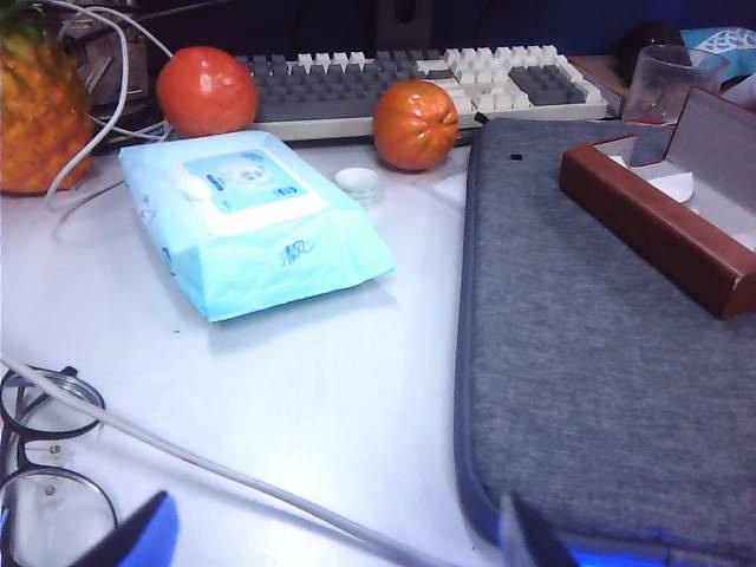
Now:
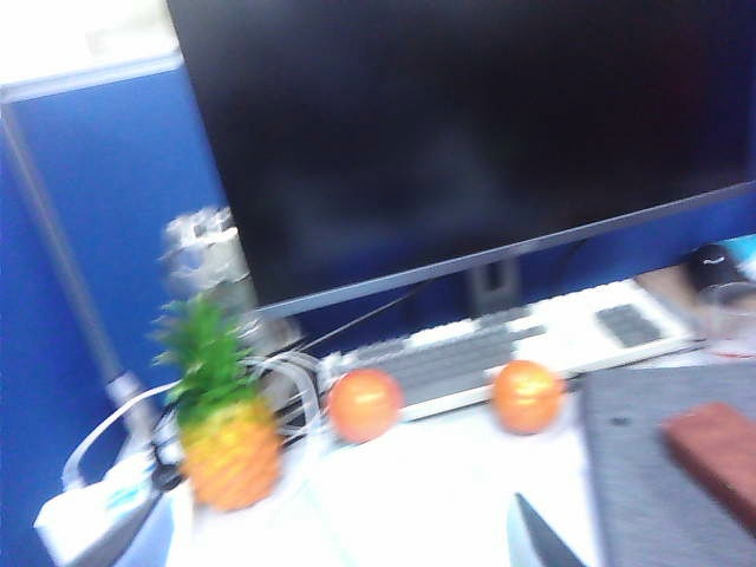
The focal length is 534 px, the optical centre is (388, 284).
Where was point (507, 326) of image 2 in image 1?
[407, 64]
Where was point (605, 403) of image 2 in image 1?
[503, 141]
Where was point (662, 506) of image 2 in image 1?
[545, 229]
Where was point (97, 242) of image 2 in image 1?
out of view
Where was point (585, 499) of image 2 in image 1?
[459, 228]
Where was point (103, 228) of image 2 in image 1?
out of view
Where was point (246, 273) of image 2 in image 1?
out of view
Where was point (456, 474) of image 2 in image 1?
[314, 175]
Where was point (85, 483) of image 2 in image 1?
out of view
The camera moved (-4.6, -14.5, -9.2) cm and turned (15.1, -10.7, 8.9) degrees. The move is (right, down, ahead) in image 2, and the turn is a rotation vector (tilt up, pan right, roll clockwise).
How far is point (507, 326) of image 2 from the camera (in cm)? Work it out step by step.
Same point in image 1: (407, 64)
Lens distortion: small
Without the rotation = (407, 64) rotated by (-15.1, 10.7, -8.9) degrees = (482, 205)
Disparity in y = 205 - 326 = -121 px
Pixels from centre = 205 - 284 = -79 px
Depth = (focal length * move down - pixels from centre * move ahead) / disparity = (534 * (-14.5) - (-79) * (-9.2)) / (-121) = (-7743 - 726.8) / (-121) = -8469.8 / (-121) = 70.0 cm
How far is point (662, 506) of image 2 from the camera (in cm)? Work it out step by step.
Same point in image 1: (545, 229)
Lens distortion: small
Without the rotation = (545, 229) rotated by (-15.1, 10.7, -8.9) degrees = (661, 338)
Disparity in y = 338 - 506 = -168 px
Pixels from centre = 338 - 284 = 54 px
Depth = (focal length * move down - pixels from centre * move ahead) / disparity = (534 * (-14.5) - 54 * (-9.2)) / (-168) = (-7743 - (-496.8)) / (-168) = -7246.2 / (-168) = 43.1 cm
